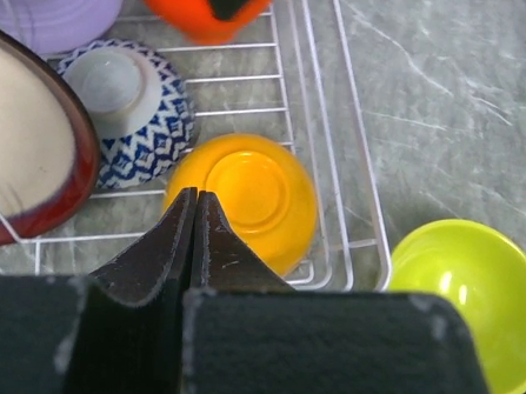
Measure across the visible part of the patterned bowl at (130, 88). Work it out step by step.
True size: about 10.4 cm
Opposite edges: (108, 39), (156, 176)
Size in the image = sqrt((156 - 108)^2 + (176 - 39)^2) = 145 px
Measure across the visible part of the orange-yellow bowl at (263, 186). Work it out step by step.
True size: about 9.6 cm
Opposite edges: (187, 156), (314, 230)
Size in the image = sqrt((314 - 187)^2 + (230 - 156)^2) = 147 px
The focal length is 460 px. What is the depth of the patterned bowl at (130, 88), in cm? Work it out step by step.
Distance from the camera = focal length * true size / size in the image = 460 * 10.4 / 145 = 33.0 cm
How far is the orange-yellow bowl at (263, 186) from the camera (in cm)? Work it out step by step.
Distance from the camera = focal length * true size / size in the image = 460 * 9.6 / 147 = 30.0 cm
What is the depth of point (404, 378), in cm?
3.0
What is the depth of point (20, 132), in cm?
26.9
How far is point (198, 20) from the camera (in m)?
0.31
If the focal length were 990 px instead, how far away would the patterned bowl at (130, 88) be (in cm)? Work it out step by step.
Distance from the camera = focal length * true size / size in the image = 990 * 10.4 / 145 = 71.0 cm
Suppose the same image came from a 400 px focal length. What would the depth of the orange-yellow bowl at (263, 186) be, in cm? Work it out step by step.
Distance from the camera = focal length * true size / size in the image = 400 * 9.6 / 147 = 26.1 cm
